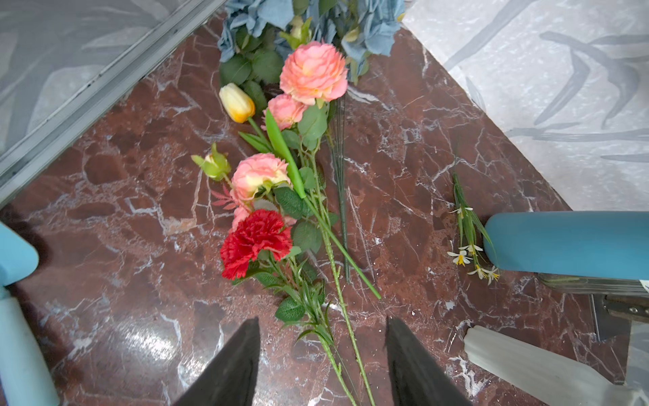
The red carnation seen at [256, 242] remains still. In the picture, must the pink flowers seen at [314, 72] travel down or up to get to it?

down

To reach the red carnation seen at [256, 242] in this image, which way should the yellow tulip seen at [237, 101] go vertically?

down

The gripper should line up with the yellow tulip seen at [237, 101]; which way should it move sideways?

left

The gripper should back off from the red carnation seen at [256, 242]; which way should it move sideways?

right

